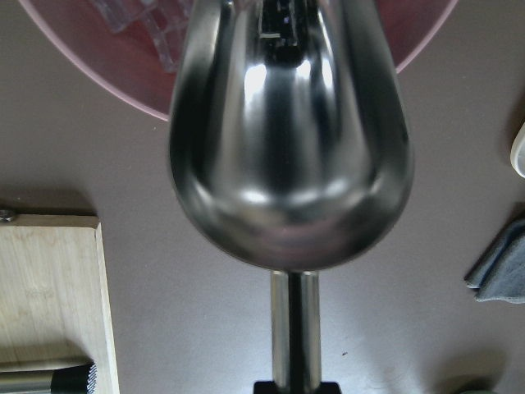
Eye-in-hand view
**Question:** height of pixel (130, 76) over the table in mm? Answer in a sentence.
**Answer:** It's 80 mm up.

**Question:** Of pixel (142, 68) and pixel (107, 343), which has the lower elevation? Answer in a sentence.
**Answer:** It's pixel (107, 343).

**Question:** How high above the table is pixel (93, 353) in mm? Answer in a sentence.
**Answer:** Its height is 17 mm.

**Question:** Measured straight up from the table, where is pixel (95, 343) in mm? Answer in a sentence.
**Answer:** Its height is 17 mm.

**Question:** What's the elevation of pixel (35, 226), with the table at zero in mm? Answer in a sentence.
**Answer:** It's 16 mm up.

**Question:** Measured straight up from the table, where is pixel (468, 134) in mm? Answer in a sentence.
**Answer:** It's 0 mm up.

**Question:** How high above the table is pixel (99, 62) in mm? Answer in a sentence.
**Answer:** Its height is 87 mm.

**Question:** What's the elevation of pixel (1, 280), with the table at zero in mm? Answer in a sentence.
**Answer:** It's 18 mm up.

